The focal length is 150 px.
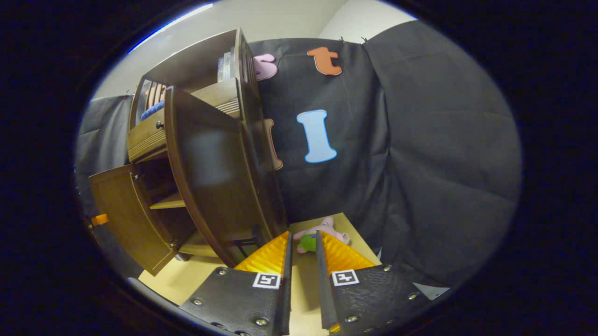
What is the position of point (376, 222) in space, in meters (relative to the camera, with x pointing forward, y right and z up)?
(0.869, 0.520, -0.389)

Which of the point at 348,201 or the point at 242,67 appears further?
the point at 348,201

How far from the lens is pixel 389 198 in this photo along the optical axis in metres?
0.85

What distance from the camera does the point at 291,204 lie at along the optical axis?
2.483 ft

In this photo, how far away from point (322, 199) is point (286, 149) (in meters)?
0.34

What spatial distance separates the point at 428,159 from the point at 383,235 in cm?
71.1

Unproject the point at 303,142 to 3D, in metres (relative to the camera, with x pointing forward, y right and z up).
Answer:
(0.718, 0.019, 0.162)

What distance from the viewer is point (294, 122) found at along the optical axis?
2.309ft

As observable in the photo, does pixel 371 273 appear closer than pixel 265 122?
Yes

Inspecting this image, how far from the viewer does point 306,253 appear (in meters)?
0.52

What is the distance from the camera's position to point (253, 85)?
1.710ft

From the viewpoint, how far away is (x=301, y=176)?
2.418 feet

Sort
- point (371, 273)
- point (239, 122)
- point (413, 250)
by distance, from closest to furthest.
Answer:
1. point (371, 273)
2. point (239, 122)
3. point (413, 250)

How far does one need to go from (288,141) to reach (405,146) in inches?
25.14

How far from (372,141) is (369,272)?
847 mm

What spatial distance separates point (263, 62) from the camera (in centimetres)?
61.6

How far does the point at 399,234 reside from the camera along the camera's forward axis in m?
0.78

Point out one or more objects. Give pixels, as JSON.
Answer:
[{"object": "yellow table", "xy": [187, 280]}]
